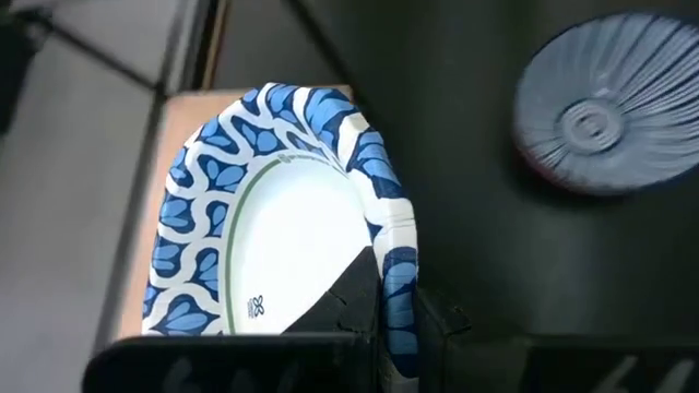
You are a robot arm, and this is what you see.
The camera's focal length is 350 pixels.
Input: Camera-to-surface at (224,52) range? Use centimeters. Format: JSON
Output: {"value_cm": 41.3}
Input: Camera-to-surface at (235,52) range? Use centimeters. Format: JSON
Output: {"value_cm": 40.7}
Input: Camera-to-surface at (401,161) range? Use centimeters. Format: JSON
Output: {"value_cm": 31.8}
